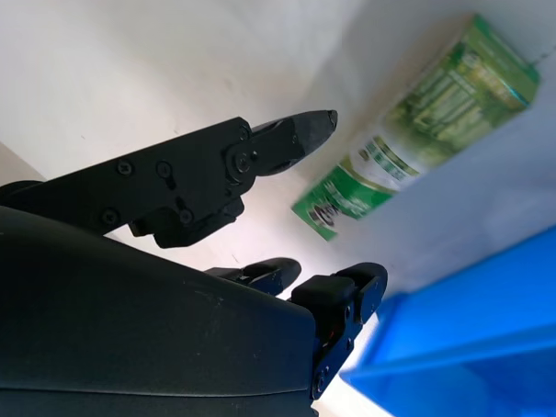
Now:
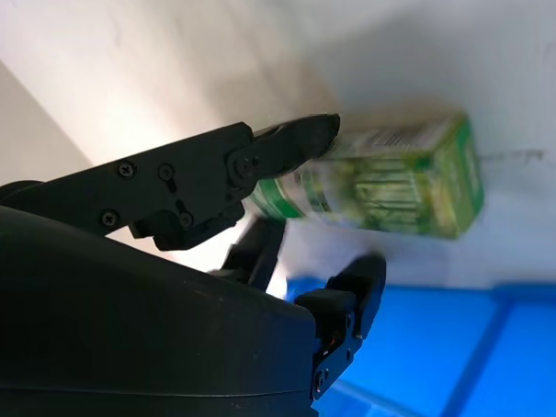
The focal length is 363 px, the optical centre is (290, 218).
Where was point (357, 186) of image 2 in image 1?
[415, 121]
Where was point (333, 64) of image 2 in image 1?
[360, 48]
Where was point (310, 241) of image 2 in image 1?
[384, 239]
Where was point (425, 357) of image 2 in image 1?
[545, 278]
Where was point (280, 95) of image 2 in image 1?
[322, 100]
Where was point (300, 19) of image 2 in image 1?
[324, 24]
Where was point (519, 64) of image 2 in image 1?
out of view
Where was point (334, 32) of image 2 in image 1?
[354, 21]
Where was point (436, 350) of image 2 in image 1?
[554, 268]
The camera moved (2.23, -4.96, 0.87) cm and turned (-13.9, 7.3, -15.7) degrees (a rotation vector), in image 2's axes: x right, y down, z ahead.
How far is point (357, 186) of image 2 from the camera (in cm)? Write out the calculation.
Same point in image 1: (415, 121)
Lens distortion: small
Without the rotation = (415, 121) rotated by (13.9, -7.3, 15.7) degrees = (409, 60)
Parallax in y = 60 - 186 = -126 px
Pixels from centre = 60 - 218 = -158 px
Depth = (focal length × move down - pixels from centre × move ahead) / parallax = (363 × (-4.96) - (-158) × 0.87) / (-126) = (-1800.48 - (-137.46)) / (-126) = -1663.02 / (-126) = 13.2 cm
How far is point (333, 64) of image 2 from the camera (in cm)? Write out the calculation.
Same point in image 1: (360, 48)
Lens distortion: small
Without the rotation = (360, 48) rotated by (13.9, -7.3, 15.7) degrees = (382, -44)
Parallax in y = -44 - 64 = -108 px
Pixels from centre = -44 - 218 = -262 px
Depth = (focal length × move down - pixels from centre × move ahead) / parallax = (363 × (-4.96) - (-262) × 0.87) / (-108) = (-1800.48 - (-227.94)) / (-108) = -1572.54 / (-108) = 14.6 cm
